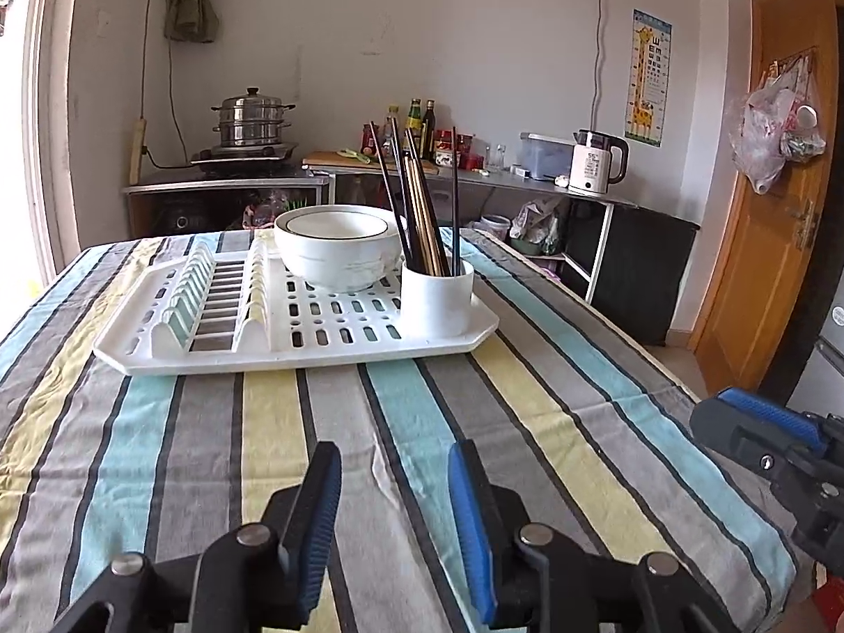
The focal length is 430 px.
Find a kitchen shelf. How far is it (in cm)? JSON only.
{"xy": [469, 177], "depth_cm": 136.2}
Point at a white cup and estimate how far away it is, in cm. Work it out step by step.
Location: (439, 296)
Edge pixels: (401, 301), (470, 303)
Size in the image = sqrt((470 - 401)^2 + (303 - 301)^2) = 69 px
Real size ≈ 6.4 cm
Distance from the camera = focal length * real size / size in the image = 430 * 6.4 / 69 = 39.9 cm
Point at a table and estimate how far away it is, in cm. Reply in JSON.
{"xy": [120, 456], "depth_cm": 24.3}
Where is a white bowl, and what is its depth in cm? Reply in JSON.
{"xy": [340, 244], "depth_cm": 41.7}
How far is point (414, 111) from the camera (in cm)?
153.9
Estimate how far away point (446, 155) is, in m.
1.531
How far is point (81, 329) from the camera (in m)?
0.379
